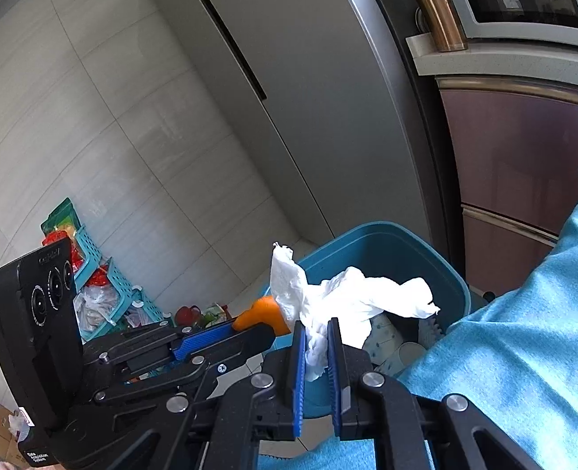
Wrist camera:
Give the depth of the crumpled white tissue @ 352,301 relative to the camera. Measure in m. The camera is 0.128 m from the crumpled white tissue @ 352,301.
farther from camera: the surface at 154,168 or the surface at 523,366? I'd go with the surface at 154,168.
Please identify which of the surface at 217,343 and the surface at 503,240 is nearest the camera. The surface at 217,343 sits closer.
I'd like the distance from the camera to the surface at 353,454. Measure in m. Around 0.103 m.
Depth reading at the surface at 251,402? Measure in m. That's 0.066 m.
The surface at 503,240 is how far from the crumpled white tissue @ 352,301? Measure in m. approx 0.612 m
Range to the surface at 214,373? Measure in m. The surface at 214,373 sits about 0.126 m away.
What is the Euclidean distance between the surface at 217,343 and the surface at 353,454? Measure in m. approx 0.097 m
